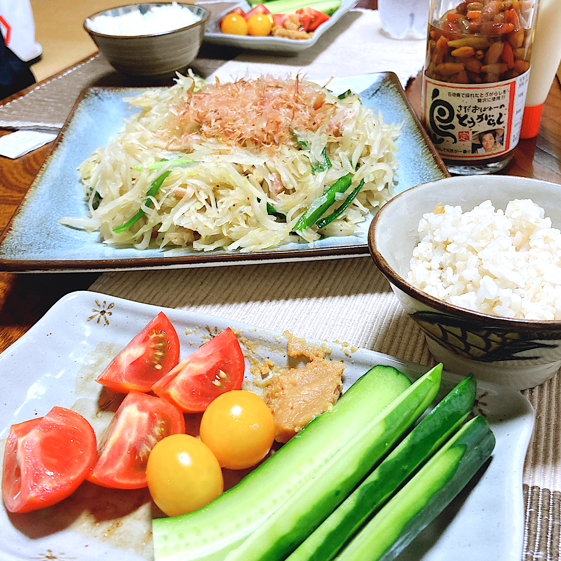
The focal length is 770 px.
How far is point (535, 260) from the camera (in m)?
0.31
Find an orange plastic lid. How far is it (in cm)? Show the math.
Pixel: (530, 121)
Endpoints: (526, 138), (535, 105)
Size in the image = sqrt((535 - 526)^2 + (138 - 105)^2) = 34 px
Actual size: about 2.1 cm
Depth = focal length * actual size / size in the image = 770 * 2.1 / 34 = 47.6 cm
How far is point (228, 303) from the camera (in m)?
0.38
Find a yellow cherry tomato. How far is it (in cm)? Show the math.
Pixel: (183, 474)
Endpoints: (172, 435), (193, 510)
Size in the image = sqrt((193 - 172)^2 + (510 - 435)^2) = 78 px
Actual size: about 2.9 cm
Depth = focal length * actual size / size in the image = 770 * 2.9 / 78 = 28.6 cm
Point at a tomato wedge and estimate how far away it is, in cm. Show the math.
Pixel: (133, 440)
Endpoints: (102, 486), (162, 399)
Size in the image = sqrt((162 - 102)^2 + (486 - 399)^2) = 106 px
Actual size: about 4.1 cm
Depth = focal length * actual size / size in the image = 770 * 4.1 / 106 = 29.8 cm
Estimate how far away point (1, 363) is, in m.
0.32
